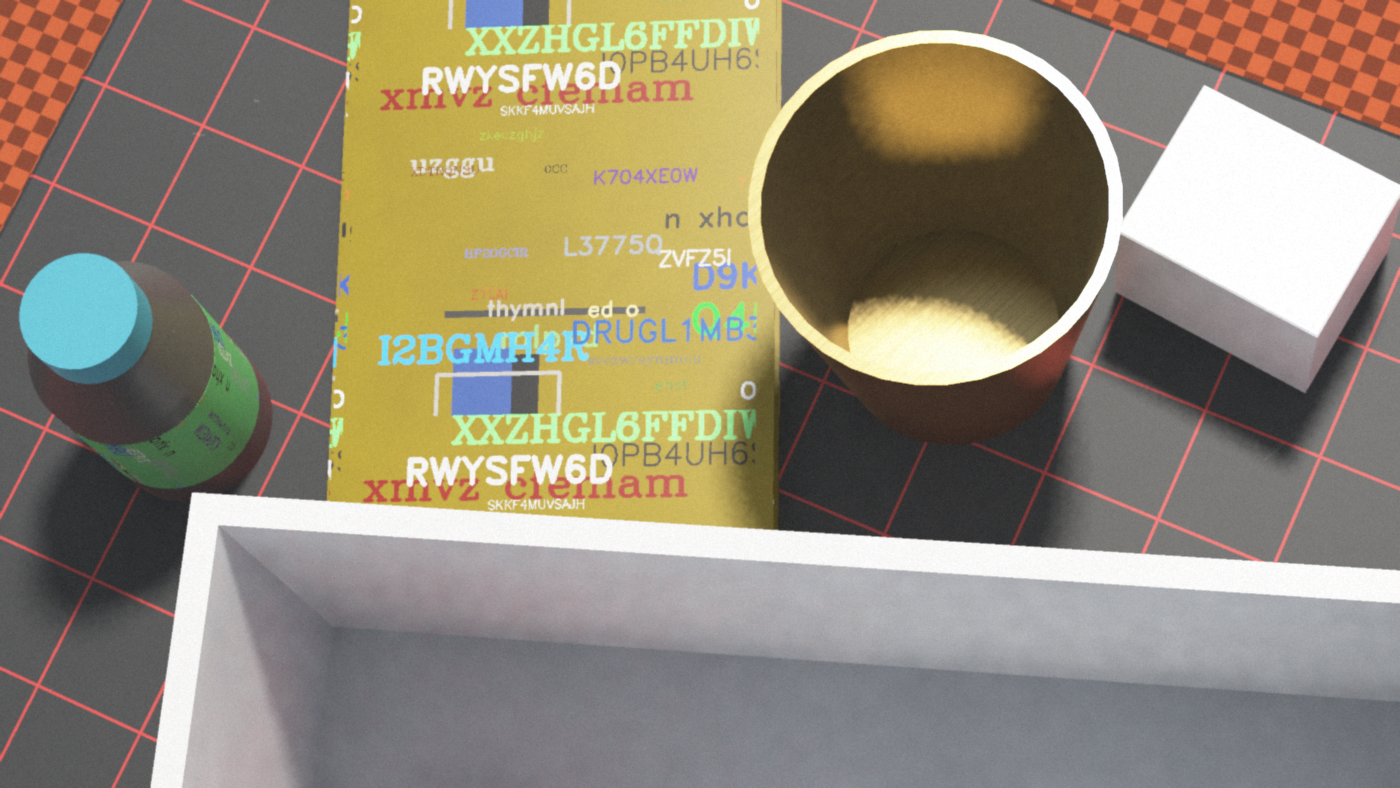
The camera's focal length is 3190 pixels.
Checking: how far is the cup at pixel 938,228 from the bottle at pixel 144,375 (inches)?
8.6 in
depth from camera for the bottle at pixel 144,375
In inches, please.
31.5 in
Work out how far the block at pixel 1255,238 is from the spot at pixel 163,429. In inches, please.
11.1 in
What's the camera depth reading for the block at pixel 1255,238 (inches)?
31.8 in
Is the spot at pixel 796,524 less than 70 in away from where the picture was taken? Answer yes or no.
yes
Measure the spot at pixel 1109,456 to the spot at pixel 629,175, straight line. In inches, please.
5.9 in
